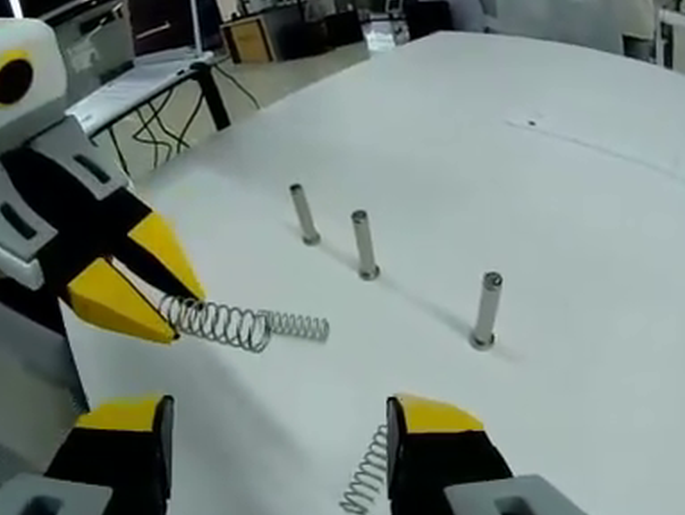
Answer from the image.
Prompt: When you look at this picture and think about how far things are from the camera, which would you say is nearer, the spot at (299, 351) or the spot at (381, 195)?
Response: The spot at (299, 351), by the look of it.

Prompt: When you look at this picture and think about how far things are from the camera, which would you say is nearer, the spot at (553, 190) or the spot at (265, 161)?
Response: The spot at (553, 190), by the look of it.

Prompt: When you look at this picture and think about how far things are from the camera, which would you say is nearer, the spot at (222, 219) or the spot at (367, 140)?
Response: The spot at (222, 219), by the look of it.

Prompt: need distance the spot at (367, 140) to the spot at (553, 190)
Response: It's about 26 cm.

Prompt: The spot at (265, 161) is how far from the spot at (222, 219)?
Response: I'd say 13 cm.

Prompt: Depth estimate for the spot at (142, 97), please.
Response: Its depth is about 47 cm.

